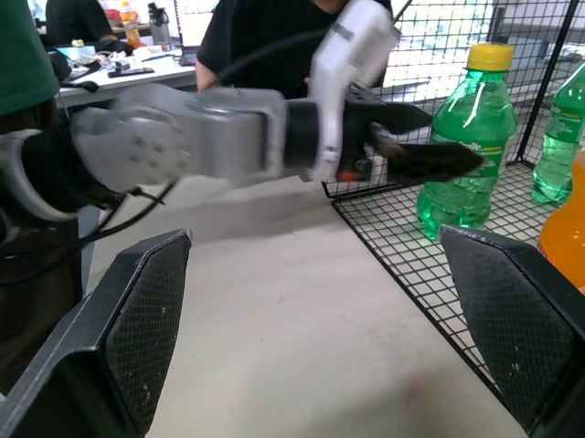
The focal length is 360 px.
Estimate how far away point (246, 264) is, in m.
0.307
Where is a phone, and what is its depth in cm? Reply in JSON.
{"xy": [121, 73], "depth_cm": 129.7}
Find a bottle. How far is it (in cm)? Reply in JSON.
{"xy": [478, 119], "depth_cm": 26.6}
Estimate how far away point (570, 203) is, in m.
0.193
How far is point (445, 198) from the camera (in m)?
0.300
